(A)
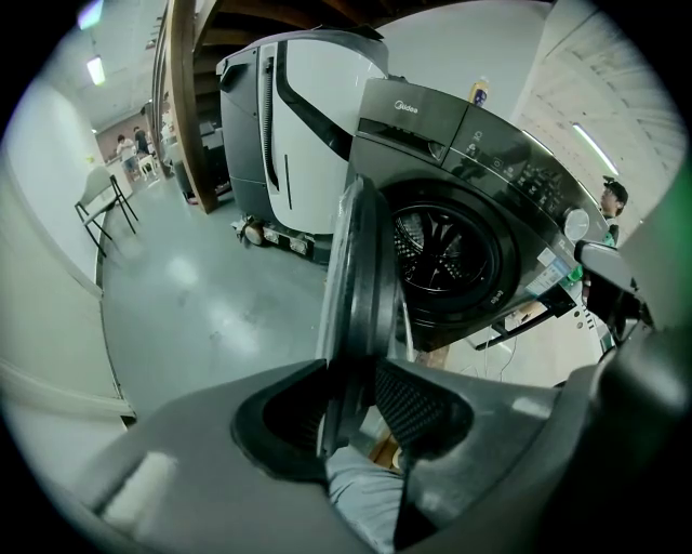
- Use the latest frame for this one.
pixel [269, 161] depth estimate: 51cm
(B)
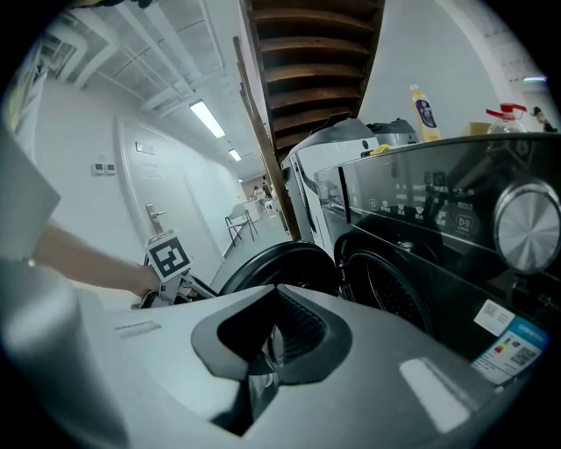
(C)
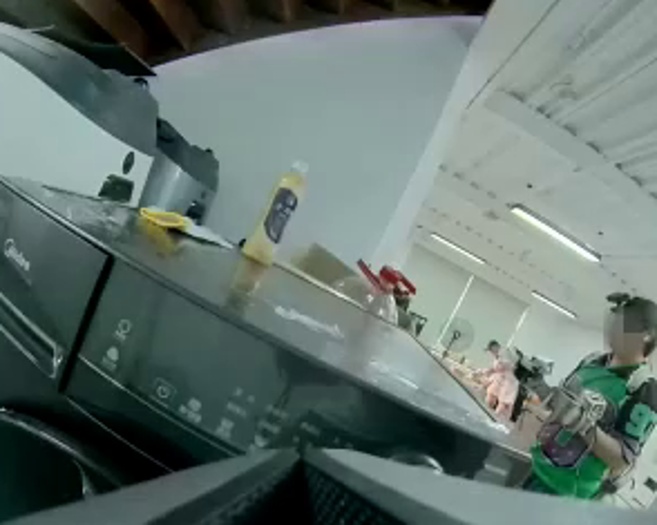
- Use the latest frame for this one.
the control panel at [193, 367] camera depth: 22cm
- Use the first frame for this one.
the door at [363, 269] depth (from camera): 10cm
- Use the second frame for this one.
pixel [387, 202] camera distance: 16cm
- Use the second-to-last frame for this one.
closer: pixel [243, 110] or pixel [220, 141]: Pixel [243, 110]
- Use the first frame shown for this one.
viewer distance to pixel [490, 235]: 27cm
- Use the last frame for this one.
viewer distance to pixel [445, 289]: 422cm
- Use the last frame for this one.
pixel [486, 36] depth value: 150cm
